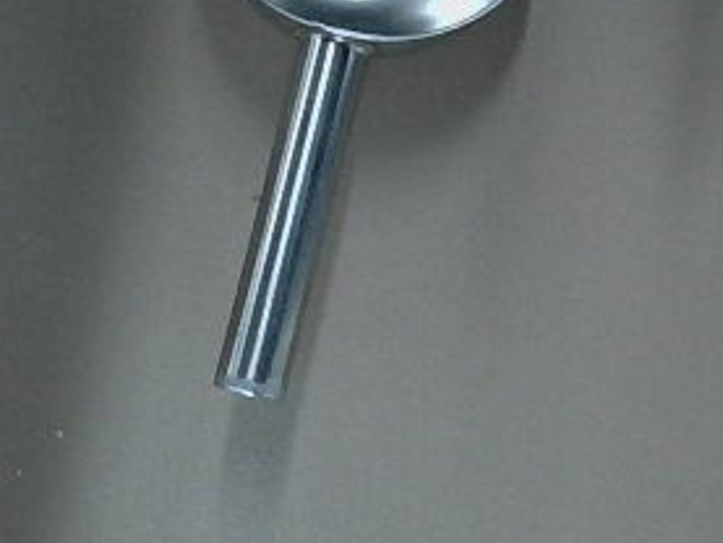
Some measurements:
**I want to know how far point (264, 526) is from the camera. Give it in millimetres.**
around 363 mm

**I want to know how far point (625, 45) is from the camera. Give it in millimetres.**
around 357 mm

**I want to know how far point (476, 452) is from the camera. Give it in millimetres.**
around 363 mm

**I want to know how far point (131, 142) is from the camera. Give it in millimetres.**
around 354 mm

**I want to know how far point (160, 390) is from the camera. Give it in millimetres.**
around 359 mm

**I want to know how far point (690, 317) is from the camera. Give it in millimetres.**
around 362 mm

